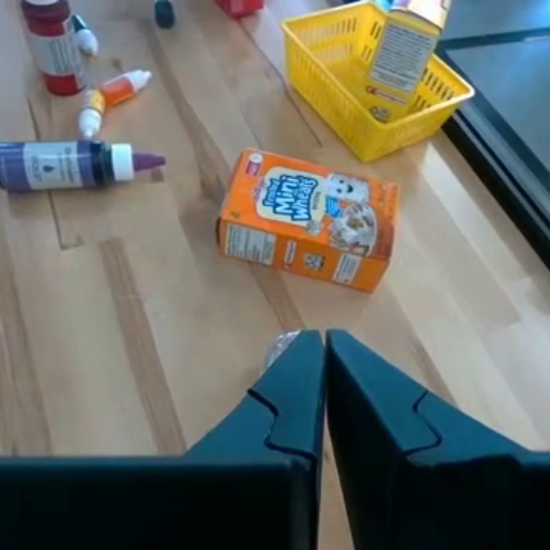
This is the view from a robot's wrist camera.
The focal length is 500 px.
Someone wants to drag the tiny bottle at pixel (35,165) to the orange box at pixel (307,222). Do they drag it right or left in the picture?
right

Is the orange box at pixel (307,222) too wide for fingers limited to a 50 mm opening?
yes

